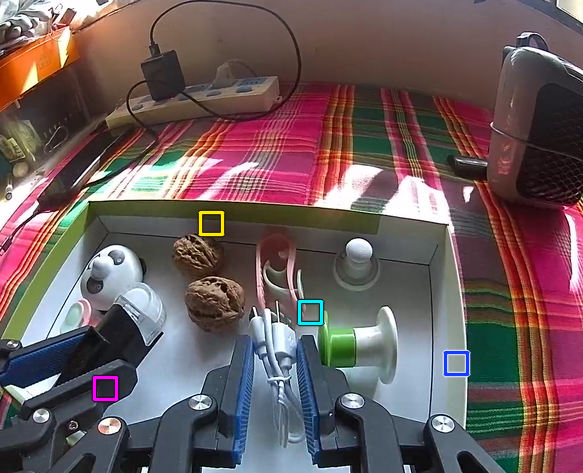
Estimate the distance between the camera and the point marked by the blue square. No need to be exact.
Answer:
Its depth is about 0.10 metres.
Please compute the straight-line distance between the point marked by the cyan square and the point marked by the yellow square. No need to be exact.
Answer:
Around 0.08 metres.
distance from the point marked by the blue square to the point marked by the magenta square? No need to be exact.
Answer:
Somewhere around 0.14 metres.
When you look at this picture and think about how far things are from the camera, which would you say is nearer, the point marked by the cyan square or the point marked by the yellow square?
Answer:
The point marked by the cyan square is in front.
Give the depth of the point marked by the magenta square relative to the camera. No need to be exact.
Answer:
The point marked by the magenta square sits about 0.09 metres away.
